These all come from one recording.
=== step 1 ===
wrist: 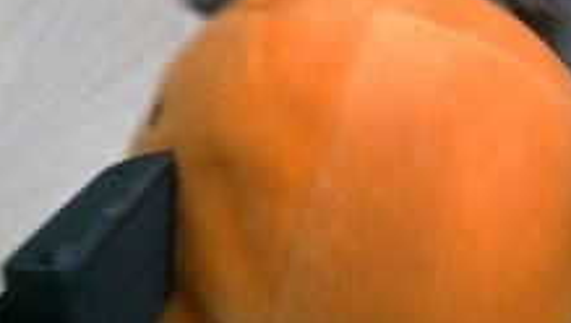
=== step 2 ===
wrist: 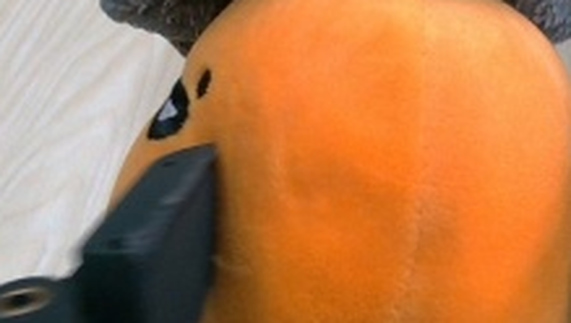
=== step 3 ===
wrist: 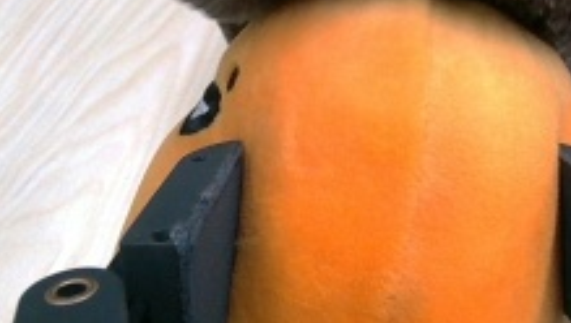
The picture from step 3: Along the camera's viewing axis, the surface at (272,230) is 84 mm out.
